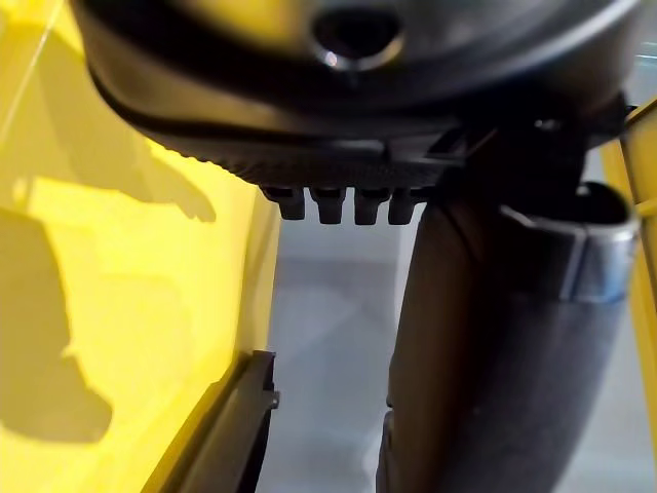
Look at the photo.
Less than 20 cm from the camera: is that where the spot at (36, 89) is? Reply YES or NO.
YES
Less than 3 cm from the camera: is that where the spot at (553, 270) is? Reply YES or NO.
NO
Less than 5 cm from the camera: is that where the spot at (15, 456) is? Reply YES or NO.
NO
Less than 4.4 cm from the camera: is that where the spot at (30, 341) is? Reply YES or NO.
NO
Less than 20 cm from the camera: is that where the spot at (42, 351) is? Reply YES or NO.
YES
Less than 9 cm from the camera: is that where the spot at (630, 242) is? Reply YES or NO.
YES
